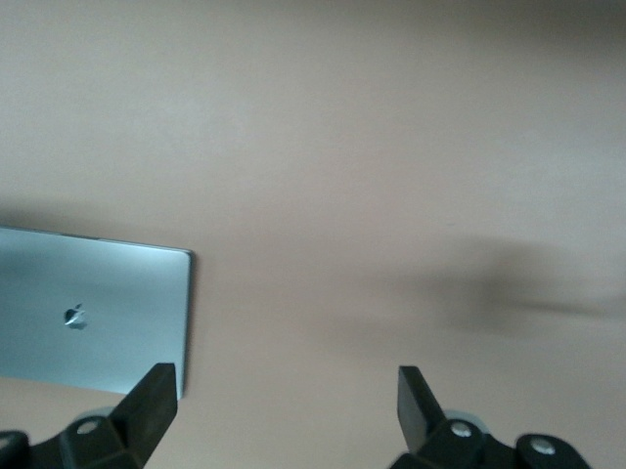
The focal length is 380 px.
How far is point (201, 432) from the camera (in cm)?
52.8
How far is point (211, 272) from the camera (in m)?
0.499
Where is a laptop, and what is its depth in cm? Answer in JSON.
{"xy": [94, 310], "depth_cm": 50.4}
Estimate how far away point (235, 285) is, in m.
0.500
